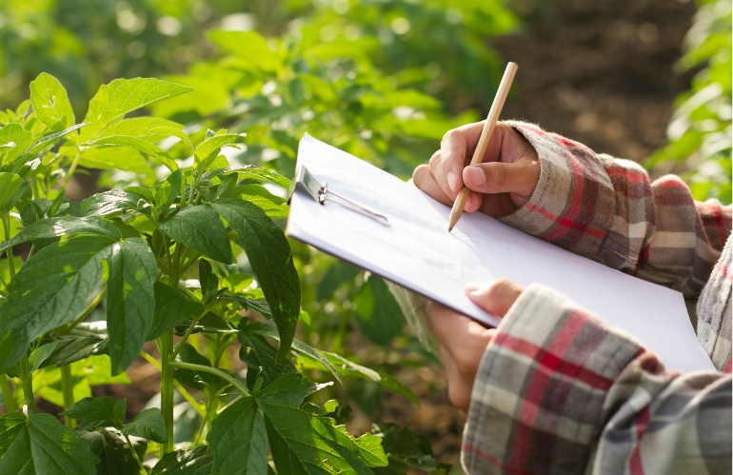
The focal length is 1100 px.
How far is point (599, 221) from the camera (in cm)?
90.5
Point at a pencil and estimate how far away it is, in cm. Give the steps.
Position in the image: (483, 139)
Edges: (448, 230), (513, 63)
Apparent span = √((513 - 448)² + (230 - 63)²) = 179 px
Real span ≈ 13.8 cm
Distance = focal length × real span / apparent span = 1100 × 13.8 / 179 = 84.8 cm
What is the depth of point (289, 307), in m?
0.767
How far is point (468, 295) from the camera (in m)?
0.756
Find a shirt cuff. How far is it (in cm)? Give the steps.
Position in the image: (566, 194)
Edges: (538, 127), (586, 256)
Apparent span = √((586 - 538)² + (256 - 127)²) = 138 px
Real span ≈ 11.3 cm
Distance = focal length × real span / apparent span = 1100 × 11.3 / 138 = 90.1 cm
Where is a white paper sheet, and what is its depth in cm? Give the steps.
Position in the image: (476, 256)
Edges: (297, 191), (712, 366)
Apparent span = √((712 - 297)² + (366 - 191)²) = 450 px
Real span ≈ 33.3 cm
Distance = focal length × real span / apparent span = 1100 × 33.3 / 450 = 81.4 cm
